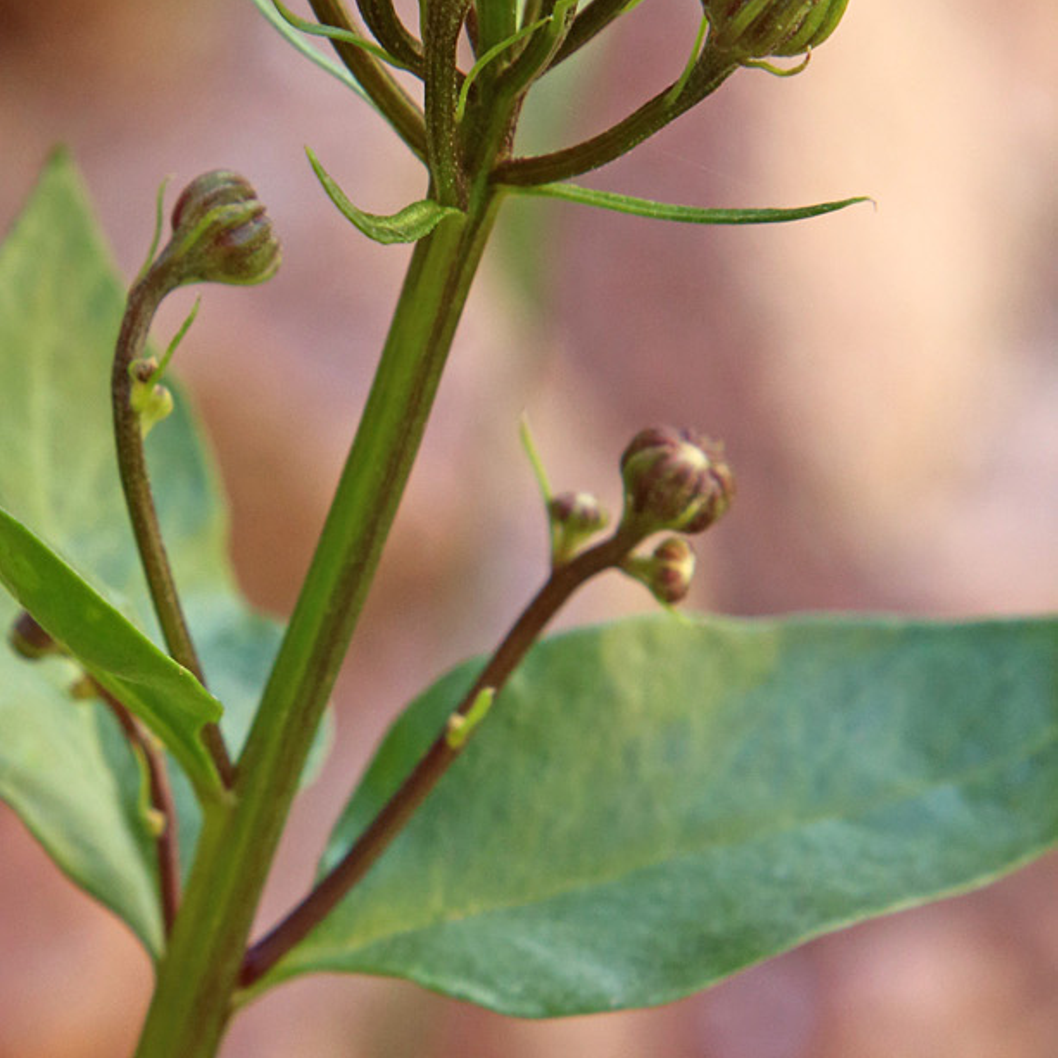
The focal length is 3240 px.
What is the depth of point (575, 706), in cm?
21.0
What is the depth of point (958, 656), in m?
0.212
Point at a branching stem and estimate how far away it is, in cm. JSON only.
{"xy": [435, 756], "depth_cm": 20.0}
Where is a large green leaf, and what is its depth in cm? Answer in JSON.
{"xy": [73, 510], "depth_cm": 22.7}
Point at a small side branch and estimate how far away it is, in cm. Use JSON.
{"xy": [147, 508], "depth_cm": 18.5}
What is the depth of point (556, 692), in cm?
21.0
